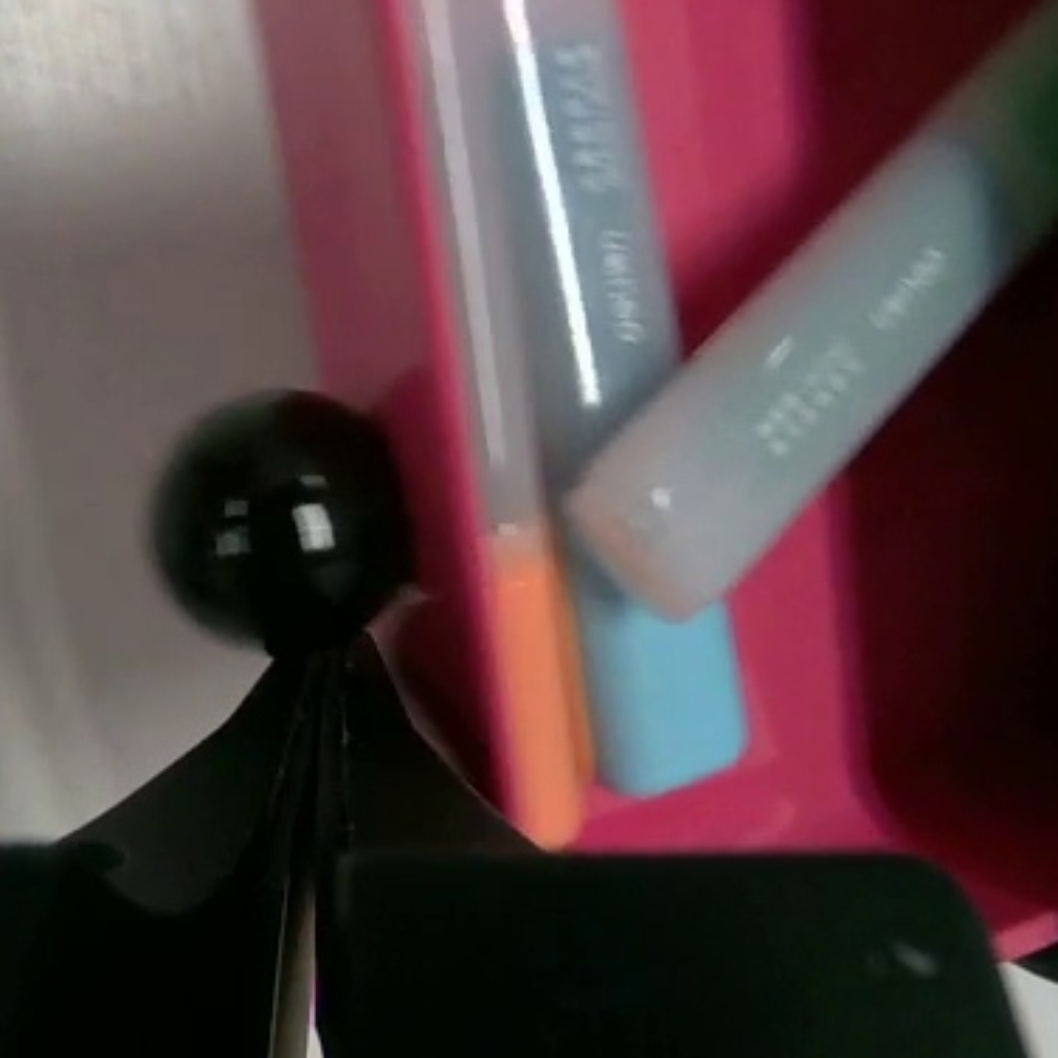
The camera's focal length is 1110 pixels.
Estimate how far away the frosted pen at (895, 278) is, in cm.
14.2
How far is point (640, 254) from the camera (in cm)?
13.9
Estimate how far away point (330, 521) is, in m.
0.130
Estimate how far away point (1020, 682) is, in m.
0.166
